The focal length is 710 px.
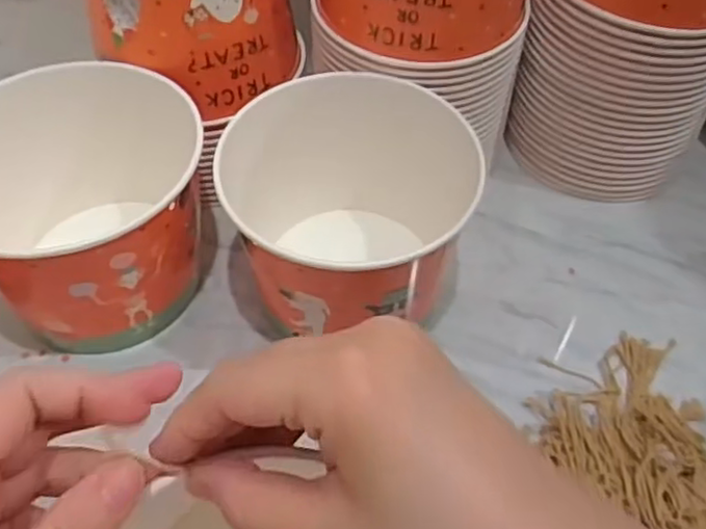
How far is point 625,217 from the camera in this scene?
581mm

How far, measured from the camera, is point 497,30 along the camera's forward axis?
1.537 feet

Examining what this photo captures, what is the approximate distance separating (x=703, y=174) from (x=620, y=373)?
217mm

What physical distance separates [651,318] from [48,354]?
42.6cm

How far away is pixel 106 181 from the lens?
1.814 ft

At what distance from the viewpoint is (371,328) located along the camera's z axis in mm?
228

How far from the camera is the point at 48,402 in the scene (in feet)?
0.843

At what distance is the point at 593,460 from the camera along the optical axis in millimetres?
440

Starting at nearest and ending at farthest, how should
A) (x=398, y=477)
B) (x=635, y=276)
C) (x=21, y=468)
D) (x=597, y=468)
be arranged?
(x=398, y=477), (x=21, y=468), (x=597, y=468), (x=635, y=276)

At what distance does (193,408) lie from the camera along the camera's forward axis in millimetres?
243

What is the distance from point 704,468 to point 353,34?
35.1 cm

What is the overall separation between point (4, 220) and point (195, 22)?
0.694 ft

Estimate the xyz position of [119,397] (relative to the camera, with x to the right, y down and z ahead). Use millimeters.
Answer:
(-83, 45, 267)

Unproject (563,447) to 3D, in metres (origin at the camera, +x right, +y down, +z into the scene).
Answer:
(0.128, 0.108, 0.446)

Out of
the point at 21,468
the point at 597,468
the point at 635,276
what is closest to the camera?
the point at 21,468

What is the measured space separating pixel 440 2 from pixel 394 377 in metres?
0.300

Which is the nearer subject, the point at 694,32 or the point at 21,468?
the point at 21,468

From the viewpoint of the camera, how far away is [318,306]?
1.446 ft

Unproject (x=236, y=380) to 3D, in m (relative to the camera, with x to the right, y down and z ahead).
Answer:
(-0.036, 0.034, 0.228)

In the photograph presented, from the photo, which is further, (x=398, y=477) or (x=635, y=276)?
(x=635, y=276)

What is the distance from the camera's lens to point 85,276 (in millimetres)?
422

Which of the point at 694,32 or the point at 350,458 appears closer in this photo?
the point at 350,458

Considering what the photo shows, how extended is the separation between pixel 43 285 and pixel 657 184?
0.472m
